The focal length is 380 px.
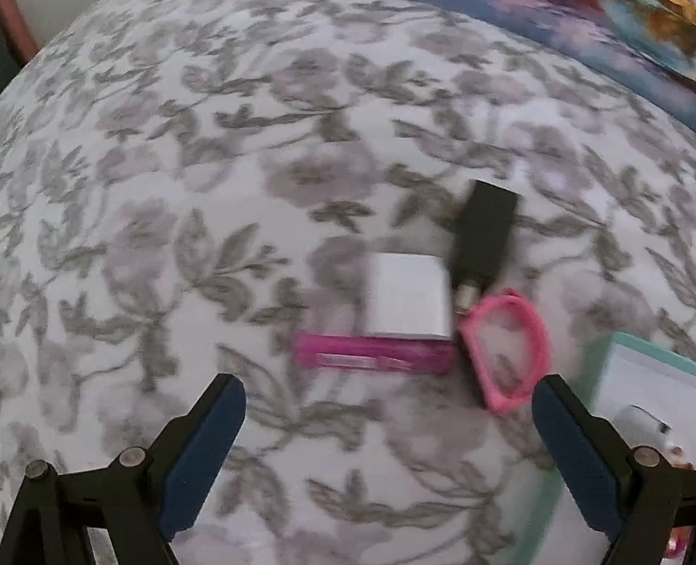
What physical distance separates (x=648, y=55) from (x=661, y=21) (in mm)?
43

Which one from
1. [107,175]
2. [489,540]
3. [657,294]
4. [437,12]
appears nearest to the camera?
[489,540]

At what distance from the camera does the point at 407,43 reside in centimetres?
29.2

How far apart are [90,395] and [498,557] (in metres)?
0.27

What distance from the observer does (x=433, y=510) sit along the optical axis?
0.563 ft

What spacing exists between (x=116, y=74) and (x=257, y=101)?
0.20 metres

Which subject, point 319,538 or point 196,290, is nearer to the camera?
point 319,538

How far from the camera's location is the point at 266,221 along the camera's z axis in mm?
234

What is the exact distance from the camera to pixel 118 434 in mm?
190

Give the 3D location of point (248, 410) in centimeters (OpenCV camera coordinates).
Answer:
(-5.5, 7.0, 19.5)

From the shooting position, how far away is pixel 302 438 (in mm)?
189

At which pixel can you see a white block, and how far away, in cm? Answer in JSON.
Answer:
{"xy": [410, 296], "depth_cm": 18.5}

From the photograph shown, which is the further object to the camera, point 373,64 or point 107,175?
point 373,64

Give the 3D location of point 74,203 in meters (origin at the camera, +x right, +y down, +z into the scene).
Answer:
(-0.229, -0.063, 0.250)

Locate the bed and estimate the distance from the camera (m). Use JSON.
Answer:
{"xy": [154, 196], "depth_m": 0.244}

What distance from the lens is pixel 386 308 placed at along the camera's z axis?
18.4 centimetres

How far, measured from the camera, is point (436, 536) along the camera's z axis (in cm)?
16.6

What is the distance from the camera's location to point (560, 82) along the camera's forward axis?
0.27 m

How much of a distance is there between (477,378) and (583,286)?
94 millimetres
